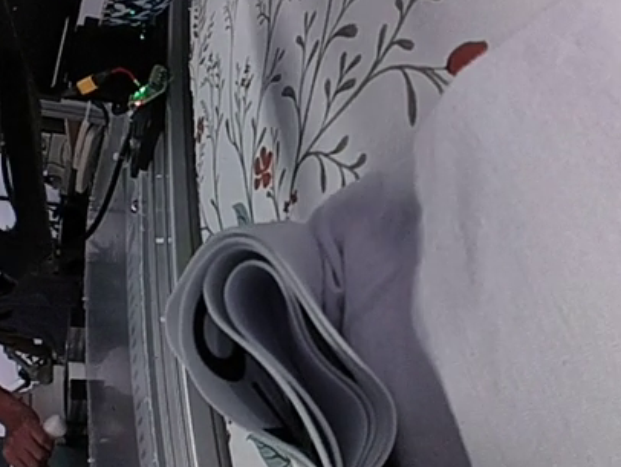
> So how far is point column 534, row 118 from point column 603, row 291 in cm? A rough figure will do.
3 cm
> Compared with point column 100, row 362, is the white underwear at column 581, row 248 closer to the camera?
Yes
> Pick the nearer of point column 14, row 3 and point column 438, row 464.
Point column 438, row 464
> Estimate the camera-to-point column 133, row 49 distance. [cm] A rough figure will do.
37 cm
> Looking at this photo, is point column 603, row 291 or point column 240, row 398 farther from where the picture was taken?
Point column 240, row 398
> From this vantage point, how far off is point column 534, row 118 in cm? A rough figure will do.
8 cm
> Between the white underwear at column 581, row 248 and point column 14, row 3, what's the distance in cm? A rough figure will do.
39 cm
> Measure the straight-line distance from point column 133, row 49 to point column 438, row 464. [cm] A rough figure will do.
38 cm
